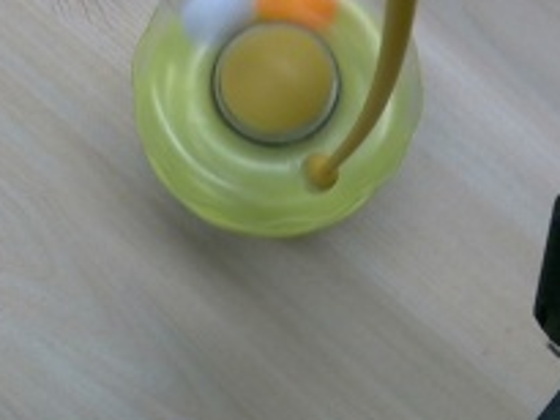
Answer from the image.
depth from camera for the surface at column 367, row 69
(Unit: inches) approximately 6.9 in
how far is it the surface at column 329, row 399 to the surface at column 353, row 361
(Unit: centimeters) approximately 1.6 cm
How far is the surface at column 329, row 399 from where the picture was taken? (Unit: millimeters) approximately 220 mm
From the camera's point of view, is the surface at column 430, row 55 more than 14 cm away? yes
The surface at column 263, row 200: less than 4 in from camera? no
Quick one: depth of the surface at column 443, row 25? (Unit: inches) approximately 9.2 in
